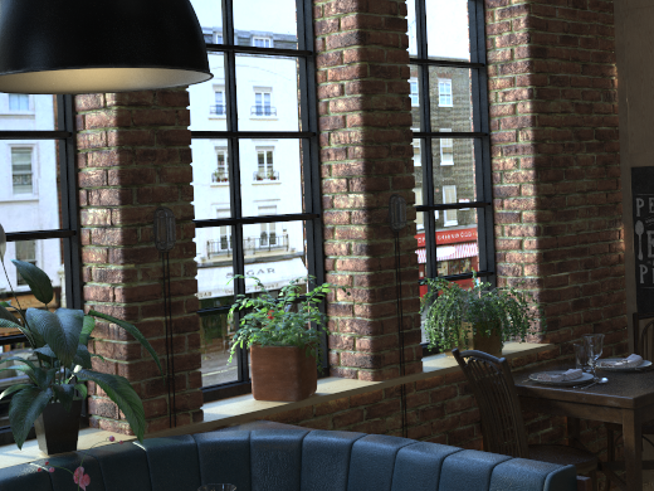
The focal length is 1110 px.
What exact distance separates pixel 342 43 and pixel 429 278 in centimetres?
121

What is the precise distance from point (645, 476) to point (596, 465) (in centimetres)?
142

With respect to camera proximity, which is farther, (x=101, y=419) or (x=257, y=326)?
(x=257, y=326)

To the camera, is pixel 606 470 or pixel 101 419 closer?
pixel 101 419

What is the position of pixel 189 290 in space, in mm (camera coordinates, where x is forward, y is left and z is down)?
(3830, 477, 155)

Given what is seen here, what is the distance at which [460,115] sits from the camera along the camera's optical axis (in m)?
5.44

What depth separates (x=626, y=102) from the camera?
5.90 meters

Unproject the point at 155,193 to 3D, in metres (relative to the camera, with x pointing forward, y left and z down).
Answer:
(3.72, 0.58, -0.18)

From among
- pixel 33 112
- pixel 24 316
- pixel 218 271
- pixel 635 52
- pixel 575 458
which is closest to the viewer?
pixel 24 316

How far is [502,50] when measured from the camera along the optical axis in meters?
5.45

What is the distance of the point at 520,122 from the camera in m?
5.41

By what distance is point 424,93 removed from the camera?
17.1 feet

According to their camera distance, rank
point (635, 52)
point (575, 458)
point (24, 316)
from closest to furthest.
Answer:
point (24, 316)
point (575, 458)
point (635, 52)

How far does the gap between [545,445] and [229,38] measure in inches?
88.0

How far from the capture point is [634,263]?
19.5 feet

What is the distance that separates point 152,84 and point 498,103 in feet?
10.4

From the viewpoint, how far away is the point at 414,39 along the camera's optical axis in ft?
17.0

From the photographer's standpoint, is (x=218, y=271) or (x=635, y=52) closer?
(x=218, y=271)

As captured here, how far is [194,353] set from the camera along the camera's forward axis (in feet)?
12.6

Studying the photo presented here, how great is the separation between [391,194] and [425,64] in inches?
35.1

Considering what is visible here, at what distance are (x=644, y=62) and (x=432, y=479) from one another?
10.8 feet

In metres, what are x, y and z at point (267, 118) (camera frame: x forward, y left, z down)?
(4.50, 0.24, -0.52)

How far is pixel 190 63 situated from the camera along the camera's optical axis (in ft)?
7.39
